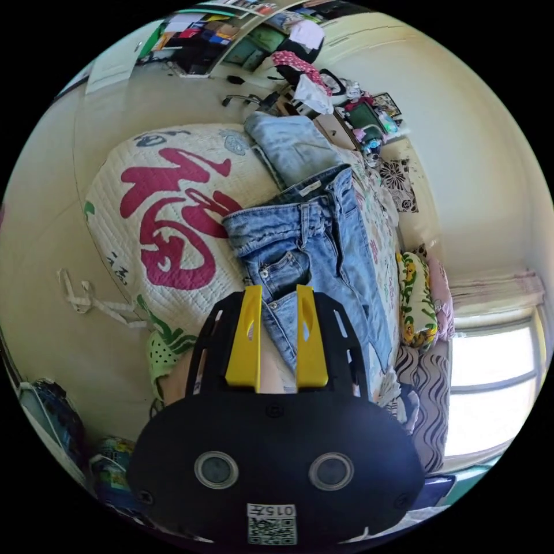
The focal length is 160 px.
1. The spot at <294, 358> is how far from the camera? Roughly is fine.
243 mm
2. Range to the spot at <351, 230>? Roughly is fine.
433 mm
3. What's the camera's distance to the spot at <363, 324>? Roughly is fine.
390 mm
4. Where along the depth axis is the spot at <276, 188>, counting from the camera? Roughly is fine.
276 mm
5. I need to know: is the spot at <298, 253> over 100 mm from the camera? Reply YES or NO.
YES
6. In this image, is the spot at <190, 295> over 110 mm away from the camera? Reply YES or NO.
YES
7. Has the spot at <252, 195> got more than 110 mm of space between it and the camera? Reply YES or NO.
YES
